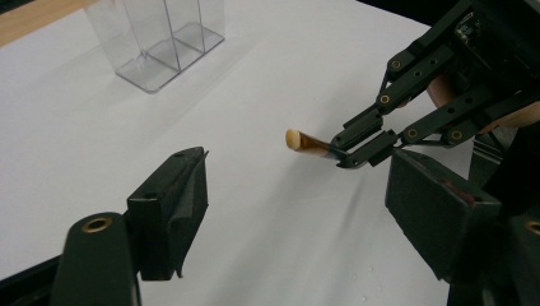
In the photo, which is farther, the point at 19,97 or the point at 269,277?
the point at 19,97

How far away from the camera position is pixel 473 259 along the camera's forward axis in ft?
0.22

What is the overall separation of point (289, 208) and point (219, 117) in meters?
0.12

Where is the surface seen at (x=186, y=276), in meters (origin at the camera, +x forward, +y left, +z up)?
(0.196, 0.060, -0.087)

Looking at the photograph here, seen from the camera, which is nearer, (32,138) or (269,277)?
(269,277)

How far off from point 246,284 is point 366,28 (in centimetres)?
37.6

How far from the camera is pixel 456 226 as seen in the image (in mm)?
67

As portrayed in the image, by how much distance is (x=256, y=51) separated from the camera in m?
0.34

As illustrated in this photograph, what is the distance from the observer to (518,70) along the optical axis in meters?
0.14

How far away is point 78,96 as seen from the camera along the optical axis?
27.9cm

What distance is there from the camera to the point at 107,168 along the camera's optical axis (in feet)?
0.78

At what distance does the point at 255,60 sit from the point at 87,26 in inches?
8.54

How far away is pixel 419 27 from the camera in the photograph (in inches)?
16.37

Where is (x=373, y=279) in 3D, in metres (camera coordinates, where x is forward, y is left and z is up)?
(0.206, -0.078, -0.095)

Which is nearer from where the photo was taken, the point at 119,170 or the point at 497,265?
the point at 497,265

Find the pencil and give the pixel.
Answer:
(303, 143)

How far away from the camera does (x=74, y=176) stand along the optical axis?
0.754 ft

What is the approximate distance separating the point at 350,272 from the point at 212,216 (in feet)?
0.38
